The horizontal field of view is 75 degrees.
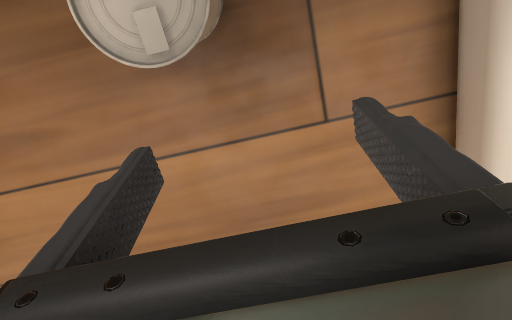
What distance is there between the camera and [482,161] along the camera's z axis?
267mm

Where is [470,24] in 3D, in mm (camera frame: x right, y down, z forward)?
(156, -99, 244)

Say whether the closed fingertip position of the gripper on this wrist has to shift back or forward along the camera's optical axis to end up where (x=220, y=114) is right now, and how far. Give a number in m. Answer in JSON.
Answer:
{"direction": "forward", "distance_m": 0.117}

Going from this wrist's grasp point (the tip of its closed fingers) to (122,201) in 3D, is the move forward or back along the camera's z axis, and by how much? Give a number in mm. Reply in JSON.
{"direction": "back", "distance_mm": 43}

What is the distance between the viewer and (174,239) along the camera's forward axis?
363mm

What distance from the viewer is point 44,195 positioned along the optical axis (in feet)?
1.108

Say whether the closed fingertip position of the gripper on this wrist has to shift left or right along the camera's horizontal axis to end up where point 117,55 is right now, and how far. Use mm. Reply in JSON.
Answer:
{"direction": "left", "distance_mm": 79}

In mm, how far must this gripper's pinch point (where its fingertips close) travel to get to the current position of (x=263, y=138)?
129

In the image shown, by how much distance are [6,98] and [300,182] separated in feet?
0.908

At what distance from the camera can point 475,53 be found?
246mm

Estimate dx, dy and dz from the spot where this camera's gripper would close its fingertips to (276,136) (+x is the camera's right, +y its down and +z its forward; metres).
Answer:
(0.021, -0.013, 0.127)

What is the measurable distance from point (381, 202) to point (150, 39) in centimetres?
26.9

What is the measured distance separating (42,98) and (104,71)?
0.063 metres

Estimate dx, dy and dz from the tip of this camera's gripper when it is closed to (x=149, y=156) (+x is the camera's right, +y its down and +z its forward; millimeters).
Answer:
(-56, 7, -5)

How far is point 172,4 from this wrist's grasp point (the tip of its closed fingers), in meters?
0.089

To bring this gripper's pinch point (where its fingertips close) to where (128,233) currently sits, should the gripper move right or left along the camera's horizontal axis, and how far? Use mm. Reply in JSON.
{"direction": "left", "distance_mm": 52}

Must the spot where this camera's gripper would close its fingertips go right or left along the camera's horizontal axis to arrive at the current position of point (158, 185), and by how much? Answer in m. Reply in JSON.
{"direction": "left", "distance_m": 0.052}

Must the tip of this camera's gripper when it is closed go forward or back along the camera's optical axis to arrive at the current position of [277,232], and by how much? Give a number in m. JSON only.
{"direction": "back", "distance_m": 0.111}

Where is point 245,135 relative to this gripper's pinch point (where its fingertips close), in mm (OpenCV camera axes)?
(-8, -13, 126)

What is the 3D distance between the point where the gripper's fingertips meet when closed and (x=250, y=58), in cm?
12.3
